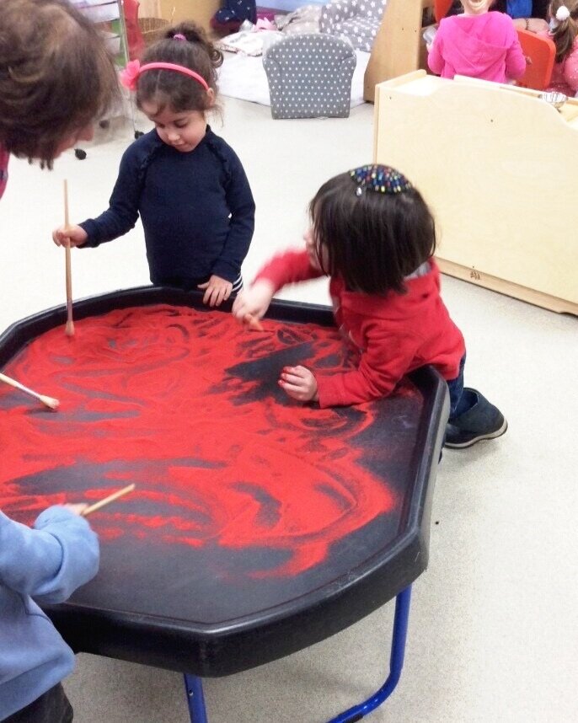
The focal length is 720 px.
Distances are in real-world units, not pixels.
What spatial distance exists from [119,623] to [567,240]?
5.21 ft

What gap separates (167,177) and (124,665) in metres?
0.90

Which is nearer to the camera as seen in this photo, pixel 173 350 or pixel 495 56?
pixel 173 350

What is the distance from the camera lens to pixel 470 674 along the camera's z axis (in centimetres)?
118

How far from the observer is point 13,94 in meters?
0.77

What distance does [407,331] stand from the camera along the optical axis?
1.13 m

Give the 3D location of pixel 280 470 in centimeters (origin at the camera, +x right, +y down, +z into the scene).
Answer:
(-1, 15, 102)

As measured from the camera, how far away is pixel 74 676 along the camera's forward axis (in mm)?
1195

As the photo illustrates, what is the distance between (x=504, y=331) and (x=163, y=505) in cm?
129

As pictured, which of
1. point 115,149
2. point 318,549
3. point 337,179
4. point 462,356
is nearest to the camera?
point 318,549

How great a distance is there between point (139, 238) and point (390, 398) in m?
1.58

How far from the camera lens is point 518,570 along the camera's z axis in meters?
1.33

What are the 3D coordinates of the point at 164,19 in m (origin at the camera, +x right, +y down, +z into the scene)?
(-0.69, -1.90, 3.99)

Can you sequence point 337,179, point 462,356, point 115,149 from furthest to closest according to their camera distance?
point 115,149 → point 462,356 → point 337,179

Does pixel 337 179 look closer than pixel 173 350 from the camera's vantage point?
Yes

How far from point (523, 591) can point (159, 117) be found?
1.09 metres

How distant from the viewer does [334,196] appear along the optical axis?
1.06 m

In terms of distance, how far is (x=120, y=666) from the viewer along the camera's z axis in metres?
1.20

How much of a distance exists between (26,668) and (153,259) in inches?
37.4

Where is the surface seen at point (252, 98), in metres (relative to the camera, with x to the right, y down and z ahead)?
(-0.19, -1.36, 3.71)

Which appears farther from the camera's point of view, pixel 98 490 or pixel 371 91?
pixel 371 91

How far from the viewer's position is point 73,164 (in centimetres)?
307

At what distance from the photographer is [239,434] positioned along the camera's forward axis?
109 cm
